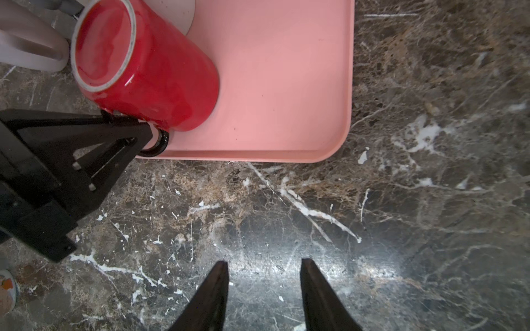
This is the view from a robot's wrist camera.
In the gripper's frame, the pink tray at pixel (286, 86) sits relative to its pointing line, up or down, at 7.0 cm up.
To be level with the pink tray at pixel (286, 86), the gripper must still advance 13.1 cm.
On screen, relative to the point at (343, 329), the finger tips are higher.
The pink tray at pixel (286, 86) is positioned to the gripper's right.
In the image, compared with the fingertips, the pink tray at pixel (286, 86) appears higher.
